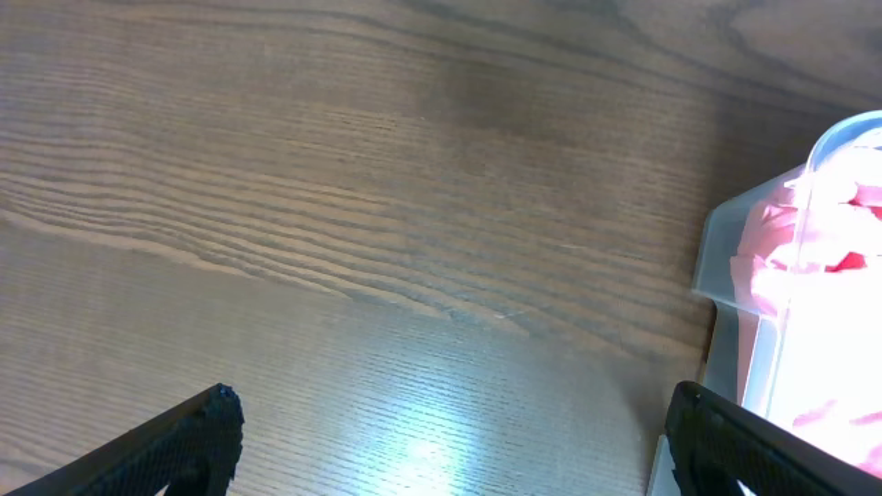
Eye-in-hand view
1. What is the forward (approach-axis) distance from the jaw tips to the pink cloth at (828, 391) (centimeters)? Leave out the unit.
10.1
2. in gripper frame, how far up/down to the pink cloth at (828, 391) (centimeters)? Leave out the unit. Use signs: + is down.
9.3
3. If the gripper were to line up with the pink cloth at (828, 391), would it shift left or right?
right
